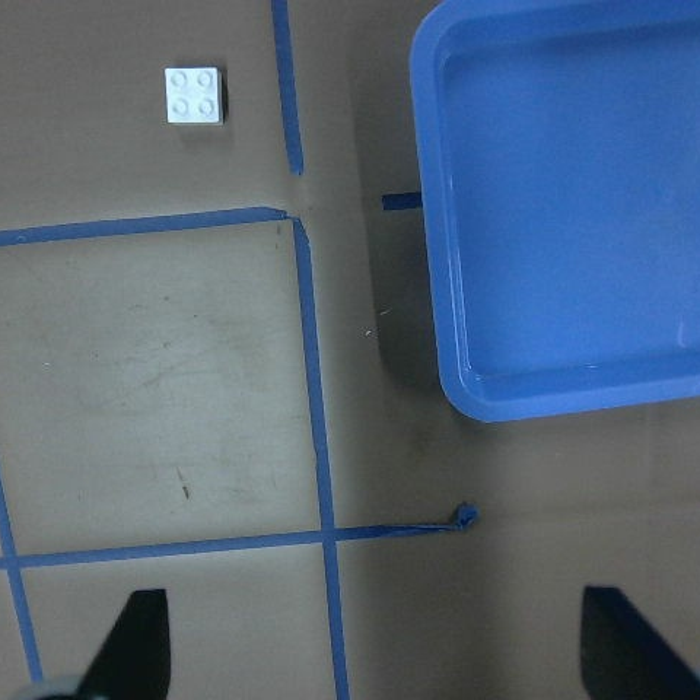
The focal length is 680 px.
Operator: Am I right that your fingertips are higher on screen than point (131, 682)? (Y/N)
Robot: Y.
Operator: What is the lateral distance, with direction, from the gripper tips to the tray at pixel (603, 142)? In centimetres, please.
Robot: Right 16.7 centimeters.
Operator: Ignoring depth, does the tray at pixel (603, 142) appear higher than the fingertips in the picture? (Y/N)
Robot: Y.
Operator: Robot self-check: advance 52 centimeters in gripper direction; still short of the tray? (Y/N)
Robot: N.
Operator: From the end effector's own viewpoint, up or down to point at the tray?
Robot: Up.
